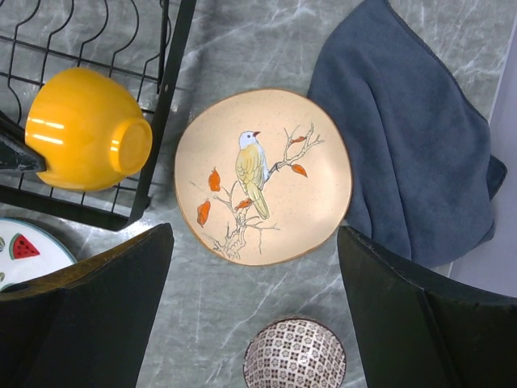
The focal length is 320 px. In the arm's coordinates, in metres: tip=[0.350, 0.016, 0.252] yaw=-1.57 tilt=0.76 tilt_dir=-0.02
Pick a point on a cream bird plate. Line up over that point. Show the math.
Cream bird plate: pixel (262, 174)
Going straight down, the gripper lands at: (258, 186)
Offset right in the image ≈ 0.006 m
Offset up in the image ≈ 0.014 m
Image right, in the arm's axes = (cos(yaw), sin(yaw)) = (cos(-1.57), sin(-1.57)) = (0.001, -1.000)
Image up, in the arm's axes = (-sin(yaw), cos(yaw)) = (1.000, 0.001)
Move = offset right × image right + offset up × image up = 0.006 × (0.001, -1.000) + 0.014 × (1.000, 0.001) = (0.014, -0.006) m
Goal = tip + move = (0.350, 0.016) + (0.014, -0.006) = (0.364, 0.010) m
Distance to move = √(0.014² + (-0.006)²) = 0.015 m
Lined up to begin with (within 0.02 m)? 0.015 < 0.02, so yes
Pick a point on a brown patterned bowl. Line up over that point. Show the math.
Brown patterned bowl: pixel (295, 353)
Going straight down, the gripper lands at: (258, 186)
Offset right in the image ≈ 0.042 m
Offset up in the image ≈ -0.188 m
Image right, in the arm's axes = (cos(yaw), sin(yaw)) = (cos(-1.57), sin(-1.57)) = (0.001, -1.000)
Image up, in the arm's axes = (-sin(yaw), cos(yaw)) = (1.000, 0.001)
Move = offset right × image right + offset up × image up = 0.042 × (0.001, -1.000) + (-0.188) × (1.000, 0.001) = (-0.188, -0.042) m
Goal = tip + move = (0.350, 0.016) + (-0.188, -0.042) = (0.162, -0.026) m
Distance to move = √((-0.188)² + (-0.042)²) = 0.193 m
Lined up to begin with (within 0.02 m)? 0.193 ≥ 0.02, so no
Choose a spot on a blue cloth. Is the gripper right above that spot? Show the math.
Blue cloth: pixel (428, 177)
Going straight down, the gripper lands at: (258, 186)
Offset right in the image ≈ 0.205 m
Offset up in the image ≈ 0.010 m
Image right, in the arm's axes = (cos(yaw), sin(yaw)) = (cos(-1.57), sin(-1.57)) = (0.001, -1.000)
Image up, in the arm's axes = (-sin(yaw), cos(yaw)) = (1.000, 0.001)
Move = offset right × image right + offset up × image up = 0.205 × (0.001, -1.000) + 0.010 × (1.000, 0.001) = (0.010, -0.205) m
Goal = tip + move = (0.350, 0.016) + (0.010, -0.205) = (0.360, -0.189) m
Distance to move = √(0.010² + (-0.205)²) = 0.205 m
Lined up (within 0.02 m)? 0.205 ≥ 0.02, so no
